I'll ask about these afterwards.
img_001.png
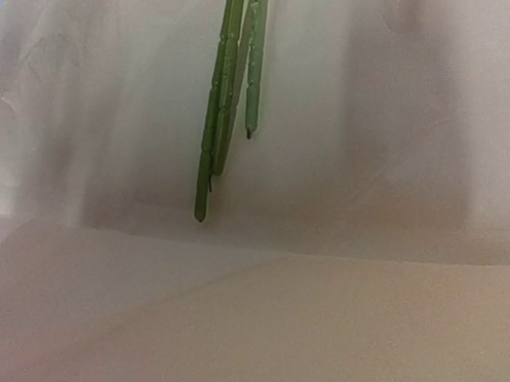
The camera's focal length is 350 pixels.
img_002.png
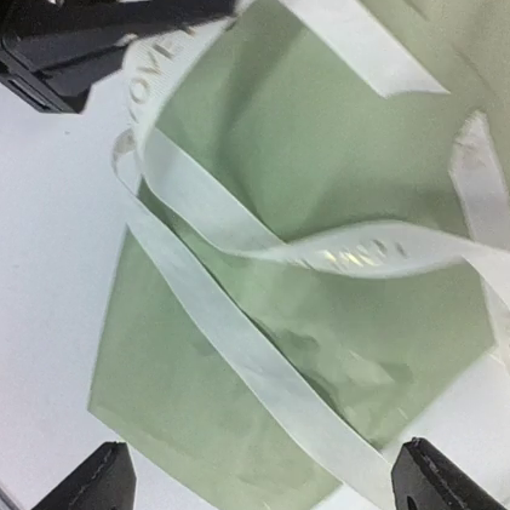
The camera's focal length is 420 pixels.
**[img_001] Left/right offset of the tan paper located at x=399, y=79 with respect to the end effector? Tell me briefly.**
It's 6.0 centimetres to the right.

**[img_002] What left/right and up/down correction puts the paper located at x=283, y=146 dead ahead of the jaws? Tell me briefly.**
The move is 0.9 centimetres to the right and 4.6 centimetres up.

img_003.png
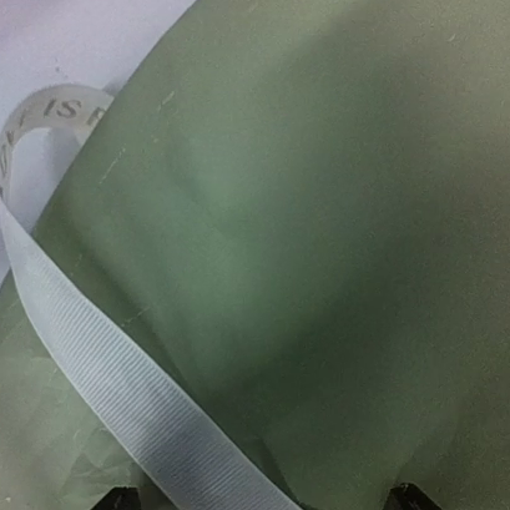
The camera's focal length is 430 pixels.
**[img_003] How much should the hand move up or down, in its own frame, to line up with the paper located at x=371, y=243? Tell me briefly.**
5.6 centimetres up.

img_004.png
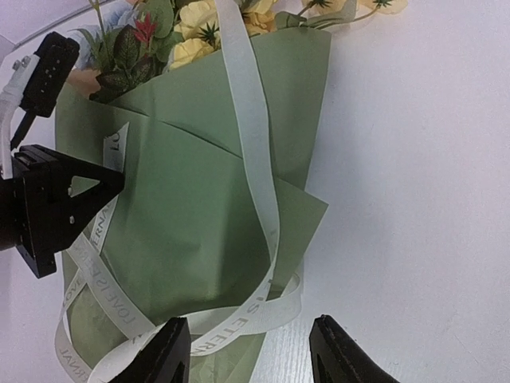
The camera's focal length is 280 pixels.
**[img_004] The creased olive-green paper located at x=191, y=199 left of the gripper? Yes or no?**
Yes

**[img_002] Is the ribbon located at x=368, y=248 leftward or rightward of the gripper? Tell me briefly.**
My answer: right.

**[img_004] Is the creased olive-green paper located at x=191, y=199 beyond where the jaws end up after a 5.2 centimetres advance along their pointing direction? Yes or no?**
Yes

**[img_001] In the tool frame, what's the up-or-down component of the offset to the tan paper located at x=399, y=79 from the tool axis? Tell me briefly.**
That's 6.0 centimetres up, gripper frame.

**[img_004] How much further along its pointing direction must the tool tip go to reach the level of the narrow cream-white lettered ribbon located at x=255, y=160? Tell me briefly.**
Around 10.5 centimetres to go.

